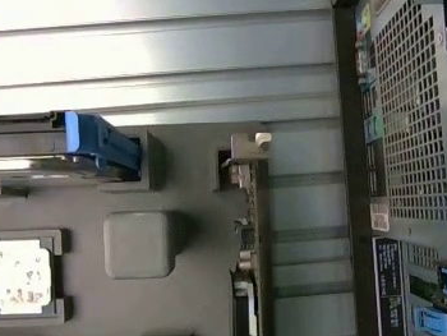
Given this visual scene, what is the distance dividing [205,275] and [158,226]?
0.148 m

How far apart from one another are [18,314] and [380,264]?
251 millimetres

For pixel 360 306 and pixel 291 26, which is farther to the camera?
pixel 291 26

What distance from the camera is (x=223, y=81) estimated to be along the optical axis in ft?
1.204

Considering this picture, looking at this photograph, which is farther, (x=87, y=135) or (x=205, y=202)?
(x=205, y=202)

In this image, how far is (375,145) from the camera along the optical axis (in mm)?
325

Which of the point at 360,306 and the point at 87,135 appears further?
the point at 360,306

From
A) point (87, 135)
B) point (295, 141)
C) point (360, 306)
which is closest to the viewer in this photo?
point (87, 135)

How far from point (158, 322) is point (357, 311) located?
0.458 ft

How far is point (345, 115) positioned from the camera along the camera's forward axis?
1.135ft

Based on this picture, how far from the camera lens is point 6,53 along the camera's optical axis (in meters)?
0.374

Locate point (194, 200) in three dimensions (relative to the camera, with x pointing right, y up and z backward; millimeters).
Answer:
(-20, -23, -360)

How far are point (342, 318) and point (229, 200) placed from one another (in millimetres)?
118

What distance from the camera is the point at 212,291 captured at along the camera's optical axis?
1.165 ft

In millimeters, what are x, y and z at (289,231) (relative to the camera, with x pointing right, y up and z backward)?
(48, -46, -360)

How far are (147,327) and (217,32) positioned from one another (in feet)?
0.711

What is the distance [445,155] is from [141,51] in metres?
0.231

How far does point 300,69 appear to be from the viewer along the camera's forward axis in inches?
14.40

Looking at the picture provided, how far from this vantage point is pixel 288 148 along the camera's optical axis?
363 millimetres

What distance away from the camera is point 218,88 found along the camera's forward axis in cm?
36.7

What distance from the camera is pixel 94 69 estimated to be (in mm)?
370

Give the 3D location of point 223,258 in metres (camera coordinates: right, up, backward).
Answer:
(0.000, -0.065, -0.356)

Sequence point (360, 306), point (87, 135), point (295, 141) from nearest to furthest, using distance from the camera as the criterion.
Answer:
point (87, 135) → point (360, 306) → point (295, 141)
